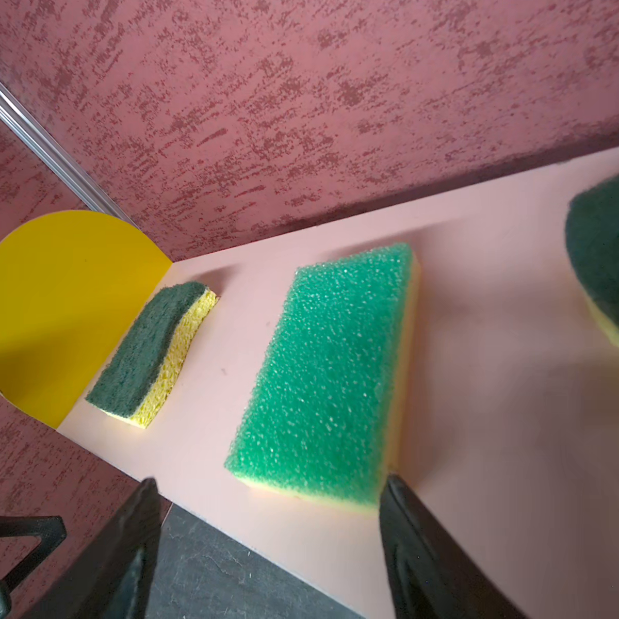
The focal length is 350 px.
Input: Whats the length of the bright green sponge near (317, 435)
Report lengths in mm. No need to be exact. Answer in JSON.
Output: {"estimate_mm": 115}
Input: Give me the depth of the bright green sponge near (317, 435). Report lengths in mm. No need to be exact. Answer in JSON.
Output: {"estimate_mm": 135}
